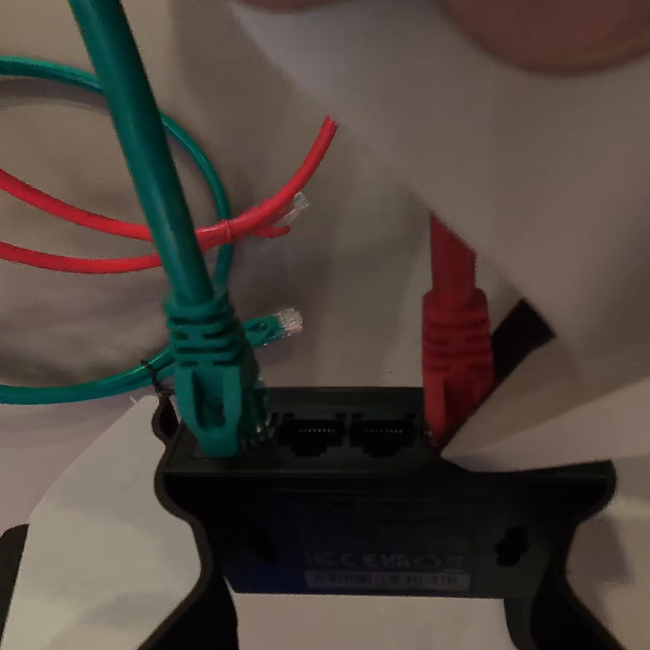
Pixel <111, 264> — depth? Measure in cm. approx. 21.4 cm
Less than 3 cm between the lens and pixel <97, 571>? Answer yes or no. no
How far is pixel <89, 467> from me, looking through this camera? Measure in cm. approx. 9.6 cm
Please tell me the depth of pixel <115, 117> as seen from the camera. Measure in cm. approx. 7.5 cm
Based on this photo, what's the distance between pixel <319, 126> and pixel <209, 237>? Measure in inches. approx. 3.4 in
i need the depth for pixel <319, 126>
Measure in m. approx. 0.264 m
